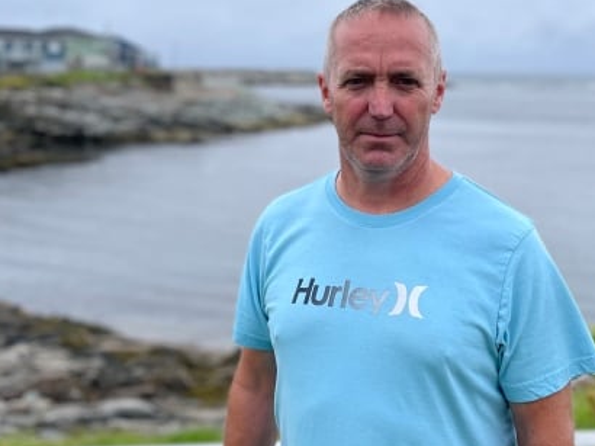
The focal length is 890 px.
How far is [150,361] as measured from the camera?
1366 cm

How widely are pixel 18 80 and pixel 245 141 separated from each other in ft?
65.3

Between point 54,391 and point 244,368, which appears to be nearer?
point 244,368

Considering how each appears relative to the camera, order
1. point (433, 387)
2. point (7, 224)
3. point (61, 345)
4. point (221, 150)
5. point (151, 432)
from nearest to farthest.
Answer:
point (433, 387) < point (151, 432) < point (61, 345) < point (7, 224) < point (221, 150)

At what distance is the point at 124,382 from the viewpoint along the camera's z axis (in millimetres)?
12320

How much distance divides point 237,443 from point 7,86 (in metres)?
68.9

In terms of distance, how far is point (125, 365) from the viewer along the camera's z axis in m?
13.4

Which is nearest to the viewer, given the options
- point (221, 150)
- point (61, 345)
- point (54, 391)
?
point (54, 391)

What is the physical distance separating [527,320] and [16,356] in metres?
12.9

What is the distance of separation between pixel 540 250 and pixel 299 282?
0.56 metres

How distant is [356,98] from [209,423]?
7.70m

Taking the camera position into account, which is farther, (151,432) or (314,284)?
(151,432)

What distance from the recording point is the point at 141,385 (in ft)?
40.1

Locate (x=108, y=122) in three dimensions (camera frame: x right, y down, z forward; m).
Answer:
(-14.38, -7.61, 67.26)

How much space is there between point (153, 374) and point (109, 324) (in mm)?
5340

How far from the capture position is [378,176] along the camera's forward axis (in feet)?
7.02

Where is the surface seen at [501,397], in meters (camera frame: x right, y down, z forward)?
(0.46, 0.39, 2.08)

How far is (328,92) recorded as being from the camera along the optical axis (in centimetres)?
224

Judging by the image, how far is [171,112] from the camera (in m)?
76.9

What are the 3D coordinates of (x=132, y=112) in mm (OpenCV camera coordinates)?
(-13631, -9136, 73319)

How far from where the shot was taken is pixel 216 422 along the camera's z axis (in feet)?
31.0

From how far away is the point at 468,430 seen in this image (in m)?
2.05
